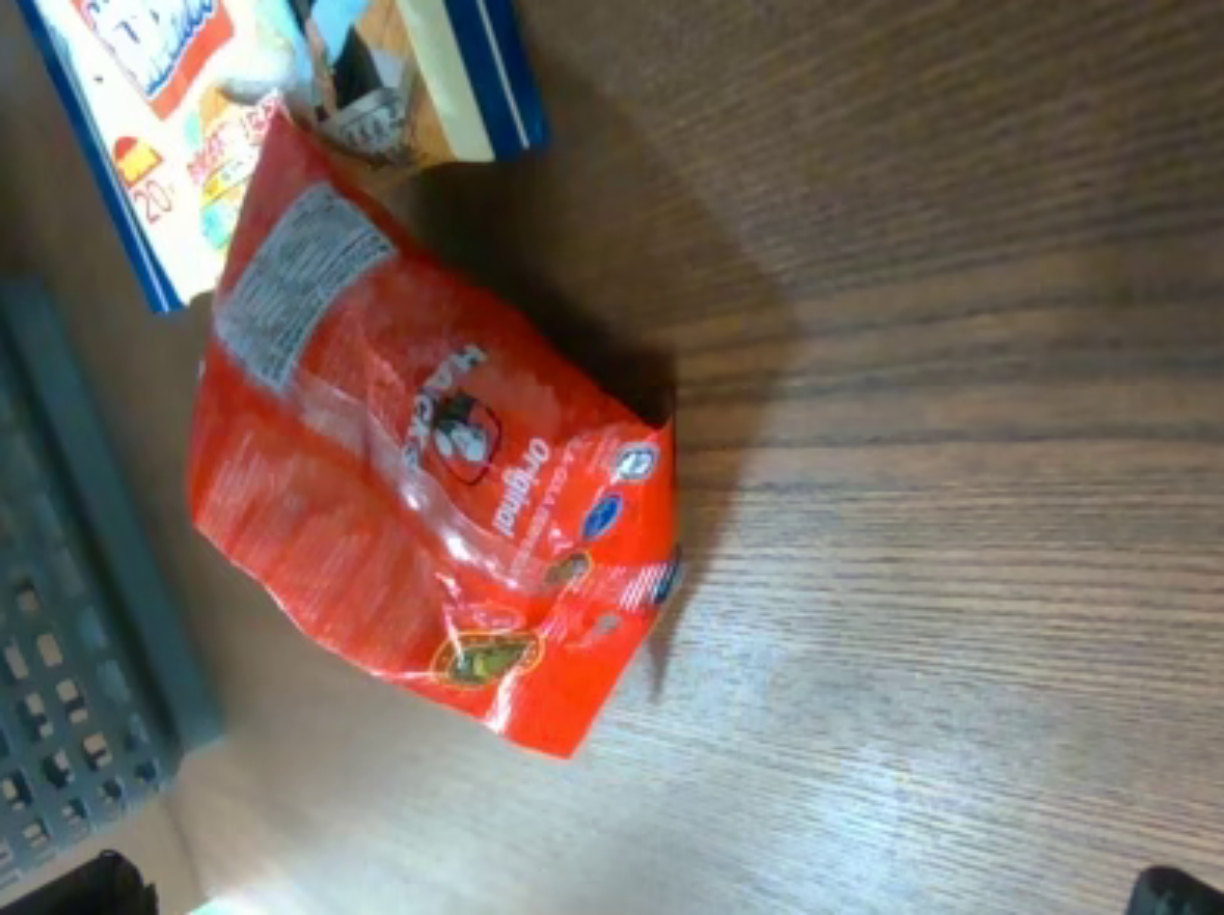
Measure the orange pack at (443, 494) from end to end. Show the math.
Actual size ~ 12.7 cm
Edges: (216, 308), (635, 652)
Apparent size = sqrt((635 - 216)**2 + (652 - 308)**2) = 542 px
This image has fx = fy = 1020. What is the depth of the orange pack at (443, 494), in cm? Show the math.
Distance from the camera = focal length * actual size / apparent size = 1020 * 12.7 / 542 = 23.9 cm
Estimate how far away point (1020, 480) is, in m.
0.164
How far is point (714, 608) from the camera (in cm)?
23.6
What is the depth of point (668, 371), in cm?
21.9
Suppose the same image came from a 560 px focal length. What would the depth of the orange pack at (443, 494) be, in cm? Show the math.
Distance from the camera = focal length * actual size / apparent size = 560 * 12.7 / 542 = 13.1 cm
